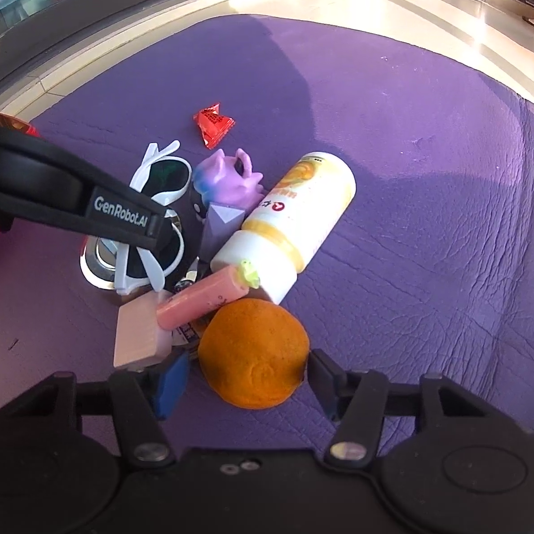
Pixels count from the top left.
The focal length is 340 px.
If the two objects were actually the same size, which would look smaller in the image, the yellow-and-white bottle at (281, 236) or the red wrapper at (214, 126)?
the red wrapper

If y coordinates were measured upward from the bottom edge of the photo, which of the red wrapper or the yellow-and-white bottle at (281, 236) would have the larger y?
the red wrapper

